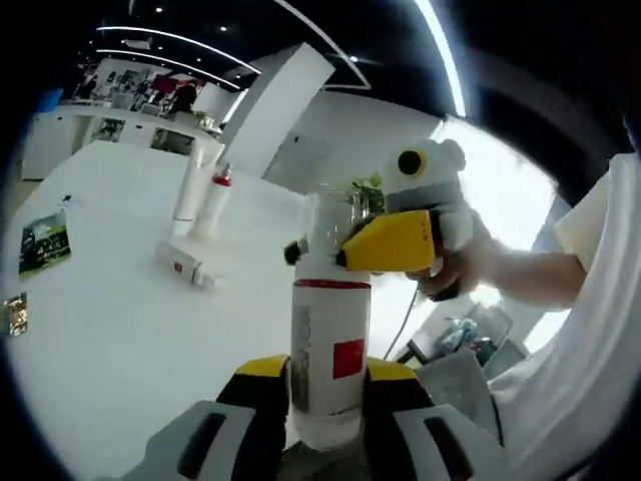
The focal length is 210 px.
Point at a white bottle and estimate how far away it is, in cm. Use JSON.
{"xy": [331, 296], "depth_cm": 8.0}
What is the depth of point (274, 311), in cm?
34.1
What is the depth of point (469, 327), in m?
1.22
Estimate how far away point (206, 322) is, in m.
0.24
